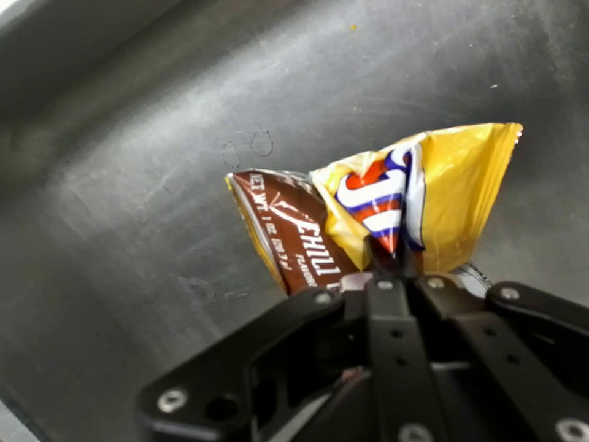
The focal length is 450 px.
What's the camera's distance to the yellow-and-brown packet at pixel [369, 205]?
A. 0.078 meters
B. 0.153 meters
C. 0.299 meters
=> B.
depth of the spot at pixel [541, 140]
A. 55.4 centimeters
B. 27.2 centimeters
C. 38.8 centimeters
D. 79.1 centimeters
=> B.
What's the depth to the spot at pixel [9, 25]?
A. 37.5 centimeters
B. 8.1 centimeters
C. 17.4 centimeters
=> C.
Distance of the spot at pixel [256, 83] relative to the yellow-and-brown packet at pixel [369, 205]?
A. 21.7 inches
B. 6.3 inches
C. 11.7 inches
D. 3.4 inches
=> B.
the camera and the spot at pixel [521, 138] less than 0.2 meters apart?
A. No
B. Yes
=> A.
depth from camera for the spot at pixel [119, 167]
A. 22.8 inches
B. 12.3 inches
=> B.
